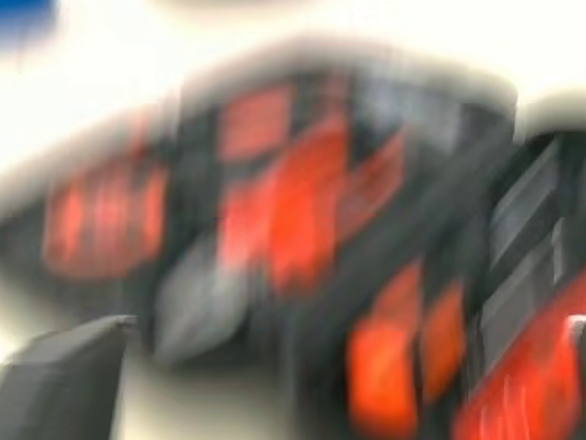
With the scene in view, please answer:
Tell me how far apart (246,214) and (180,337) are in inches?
2.60

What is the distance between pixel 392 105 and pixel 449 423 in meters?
0.189

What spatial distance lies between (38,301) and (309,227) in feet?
0.311

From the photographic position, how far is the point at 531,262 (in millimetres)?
241

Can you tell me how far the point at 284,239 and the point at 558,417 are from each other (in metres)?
0.107

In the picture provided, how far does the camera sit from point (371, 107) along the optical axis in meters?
0.335

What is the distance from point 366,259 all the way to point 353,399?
0.174 feet

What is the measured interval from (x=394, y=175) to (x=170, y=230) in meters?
0.091

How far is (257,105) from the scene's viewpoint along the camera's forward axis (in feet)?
1.081

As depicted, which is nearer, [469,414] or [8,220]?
[469,414]

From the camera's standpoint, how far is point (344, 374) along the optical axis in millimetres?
198

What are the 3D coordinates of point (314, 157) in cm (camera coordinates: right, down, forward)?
(0.9, -2.5, 29.0)

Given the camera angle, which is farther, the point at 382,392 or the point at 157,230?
the point at 157,230

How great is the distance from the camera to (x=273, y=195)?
266mm

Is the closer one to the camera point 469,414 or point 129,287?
point 469,414

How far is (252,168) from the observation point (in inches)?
11.19

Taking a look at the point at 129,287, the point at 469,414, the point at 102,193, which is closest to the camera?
the point at 469,414

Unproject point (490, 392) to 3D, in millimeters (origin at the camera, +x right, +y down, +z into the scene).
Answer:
(55, 48, 191)

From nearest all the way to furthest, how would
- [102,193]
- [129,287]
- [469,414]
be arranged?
[469,414] → [129,287] → [102,193]

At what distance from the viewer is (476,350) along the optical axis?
20.7 cm

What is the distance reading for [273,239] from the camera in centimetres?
24.3

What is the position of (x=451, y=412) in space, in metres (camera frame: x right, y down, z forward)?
(0.043, 0.053, 0.186)

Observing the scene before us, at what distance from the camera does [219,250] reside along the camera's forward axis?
241mm
